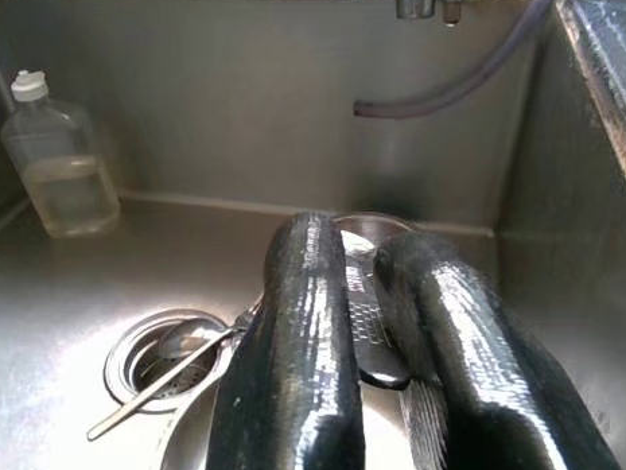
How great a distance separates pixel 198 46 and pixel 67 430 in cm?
33.6

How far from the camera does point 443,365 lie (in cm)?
6.3

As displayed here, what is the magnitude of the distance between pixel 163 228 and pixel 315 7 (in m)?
0.27

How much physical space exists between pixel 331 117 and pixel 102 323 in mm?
274

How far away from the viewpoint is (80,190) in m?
0.53

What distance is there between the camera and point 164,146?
558 mm

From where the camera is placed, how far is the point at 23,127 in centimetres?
49.0

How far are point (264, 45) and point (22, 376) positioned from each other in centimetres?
34.1

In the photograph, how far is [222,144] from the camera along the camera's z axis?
21.20 inches

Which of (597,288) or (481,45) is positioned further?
(481,45)

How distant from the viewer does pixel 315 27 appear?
44.9 centimetres

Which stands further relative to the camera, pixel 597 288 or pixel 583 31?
pixel 583 31

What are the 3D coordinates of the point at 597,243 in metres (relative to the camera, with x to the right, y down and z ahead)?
(0.106, 0.003, 0.200)

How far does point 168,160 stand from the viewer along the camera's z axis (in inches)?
22.30

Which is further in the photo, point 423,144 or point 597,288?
point 423,144

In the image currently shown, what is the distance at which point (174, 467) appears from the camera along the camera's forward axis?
1.108 ft

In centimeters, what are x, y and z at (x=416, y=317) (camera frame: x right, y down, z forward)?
(1.4, 1.1, 7.2)

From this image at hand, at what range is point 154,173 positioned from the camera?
581 mm

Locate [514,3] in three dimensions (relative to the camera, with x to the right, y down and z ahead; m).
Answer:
(0.145, -0.167, 0.392)

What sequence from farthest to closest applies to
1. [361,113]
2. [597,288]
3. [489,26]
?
[361,113]
[489,26]
[597,288]

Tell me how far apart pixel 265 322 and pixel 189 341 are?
40.2 cm

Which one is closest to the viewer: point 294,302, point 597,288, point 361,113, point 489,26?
point 294,302

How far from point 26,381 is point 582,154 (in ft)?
1.38
